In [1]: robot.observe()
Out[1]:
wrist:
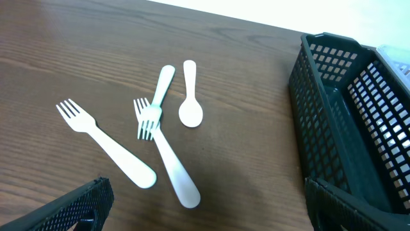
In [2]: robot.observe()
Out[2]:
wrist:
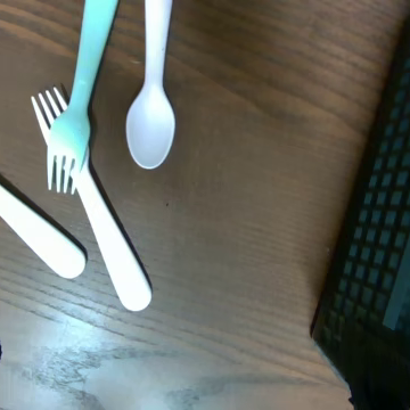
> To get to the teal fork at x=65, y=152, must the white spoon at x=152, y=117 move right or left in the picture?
Left
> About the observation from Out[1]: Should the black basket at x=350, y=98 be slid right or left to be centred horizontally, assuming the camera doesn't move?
Left
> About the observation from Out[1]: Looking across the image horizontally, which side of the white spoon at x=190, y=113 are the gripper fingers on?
Right
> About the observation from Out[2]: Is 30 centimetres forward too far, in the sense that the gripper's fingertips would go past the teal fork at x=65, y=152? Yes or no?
Yes
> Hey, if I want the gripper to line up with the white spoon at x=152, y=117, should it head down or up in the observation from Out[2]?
Up
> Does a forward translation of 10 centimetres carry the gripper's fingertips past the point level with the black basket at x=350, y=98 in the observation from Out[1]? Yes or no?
No
